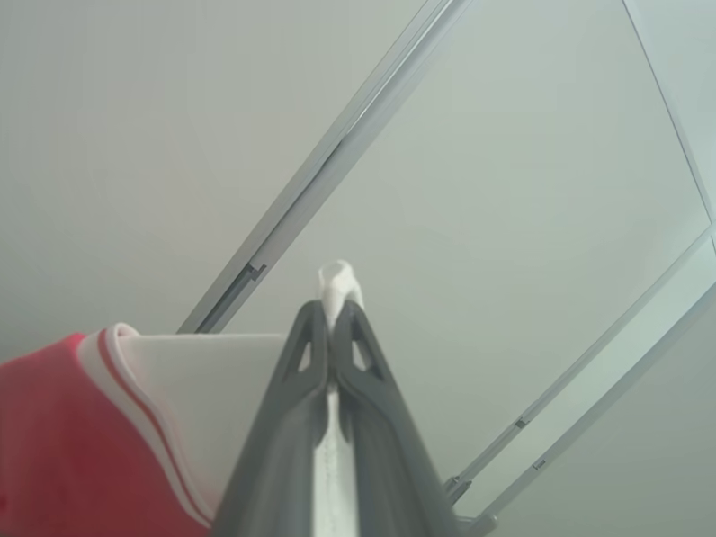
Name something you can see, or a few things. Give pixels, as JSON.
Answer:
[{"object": "white sleeve", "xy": [193, 389]}]

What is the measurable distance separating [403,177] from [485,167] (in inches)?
6.97

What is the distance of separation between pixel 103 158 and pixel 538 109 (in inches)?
28.50

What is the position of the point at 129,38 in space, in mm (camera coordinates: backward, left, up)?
(-505, 267, 270)

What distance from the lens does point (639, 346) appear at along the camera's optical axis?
4.153ft

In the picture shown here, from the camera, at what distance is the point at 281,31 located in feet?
1.91

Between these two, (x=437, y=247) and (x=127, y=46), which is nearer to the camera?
(x=127, y=46)

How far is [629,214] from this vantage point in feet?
3.58

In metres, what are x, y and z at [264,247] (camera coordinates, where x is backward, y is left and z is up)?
(-0.731, 0.154, 0.034)

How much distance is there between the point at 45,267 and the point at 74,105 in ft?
0.73

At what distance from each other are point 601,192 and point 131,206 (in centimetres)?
95.4

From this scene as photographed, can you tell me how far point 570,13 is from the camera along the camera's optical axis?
2.464ft

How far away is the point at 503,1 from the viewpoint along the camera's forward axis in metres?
0.69

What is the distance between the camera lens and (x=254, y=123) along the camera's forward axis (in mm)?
623

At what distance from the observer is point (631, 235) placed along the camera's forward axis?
1.14 m

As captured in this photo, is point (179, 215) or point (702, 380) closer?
point (179, 215)

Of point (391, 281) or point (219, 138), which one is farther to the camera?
point (391, 281)

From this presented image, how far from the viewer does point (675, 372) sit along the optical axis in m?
1.19
